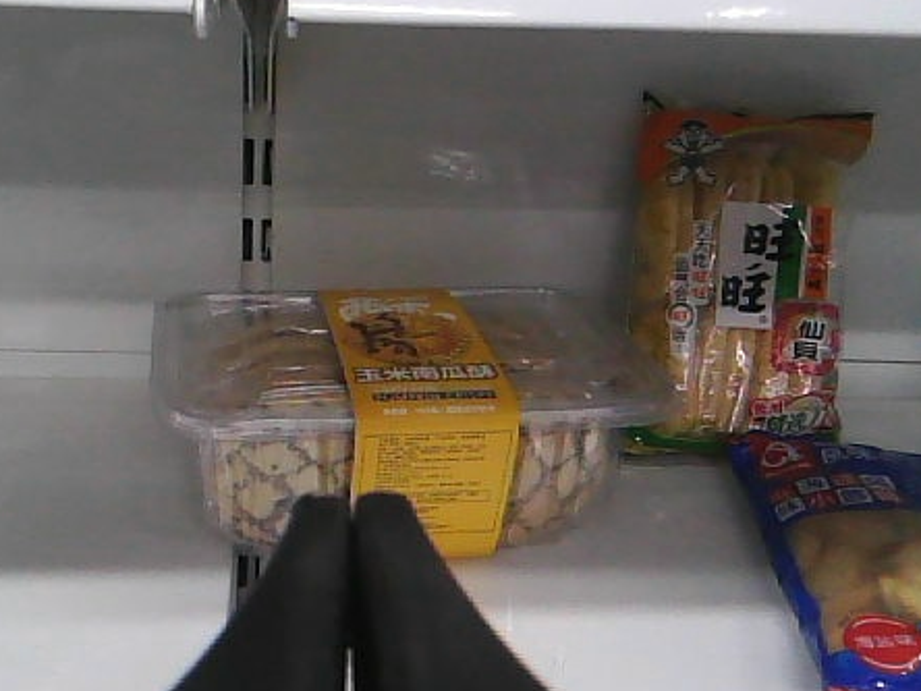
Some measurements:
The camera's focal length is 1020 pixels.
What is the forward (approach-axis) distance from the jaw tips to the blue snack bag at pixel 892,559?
26.9 centimeters.
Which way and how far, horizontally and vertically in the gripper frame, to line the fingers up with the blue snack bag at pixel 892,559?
23.3 centimeters right; 18.3 centimeters down.
